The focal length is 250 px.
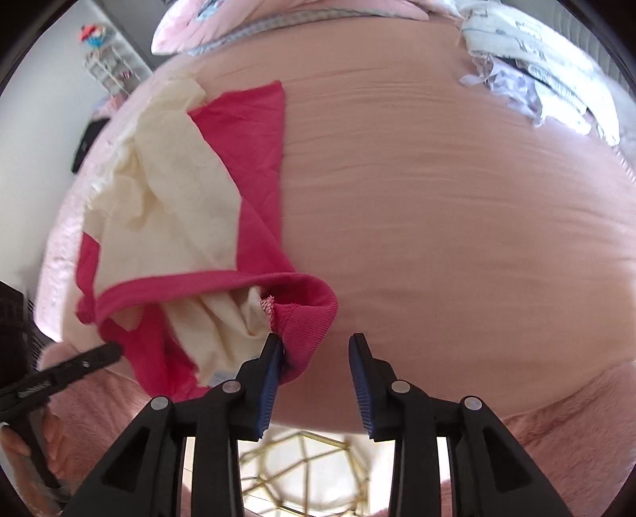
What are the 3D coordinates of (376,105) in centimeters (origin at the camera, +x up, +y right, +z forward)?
(19.0, 6.7, 22.3)

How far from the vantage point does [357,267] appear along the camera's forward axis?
173mm

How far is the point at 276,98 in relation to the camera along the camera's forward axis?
9.68 inches

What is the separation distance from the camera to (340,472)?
1.855 feet

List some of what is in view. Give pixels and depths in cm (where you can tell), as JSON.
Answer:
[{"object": "pink fluffy fabric", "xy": [583, 427]}, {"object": "bed", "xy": [437, 207], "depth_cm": 17.3}]

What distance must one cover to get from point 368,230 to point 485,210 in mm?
103

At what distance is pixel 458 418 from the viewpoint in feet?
0.21

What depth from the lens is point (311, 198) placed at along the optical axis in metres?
0.20

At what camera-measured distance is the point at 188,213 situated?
7.96 inches

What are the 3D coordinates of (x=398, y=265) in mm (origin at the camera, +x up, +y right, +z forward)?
(7, 57, 167)

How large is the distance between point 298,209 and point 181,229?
112mm

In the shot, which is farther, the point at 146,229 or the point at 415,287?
the point at 146,229

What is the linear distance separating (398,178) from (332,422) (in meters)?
0.20

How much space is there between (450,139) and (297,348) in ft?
0.76

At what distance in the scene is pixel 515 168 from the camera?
0.16 metres

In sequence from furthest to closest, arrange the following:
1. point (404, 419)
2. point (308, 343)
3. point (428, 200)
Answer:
point (428, 200), point (308, 343), point (404, 419)

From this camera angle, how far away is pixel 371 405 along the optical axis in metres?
0.07

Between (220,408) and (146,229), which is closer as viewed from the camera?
(220,408)
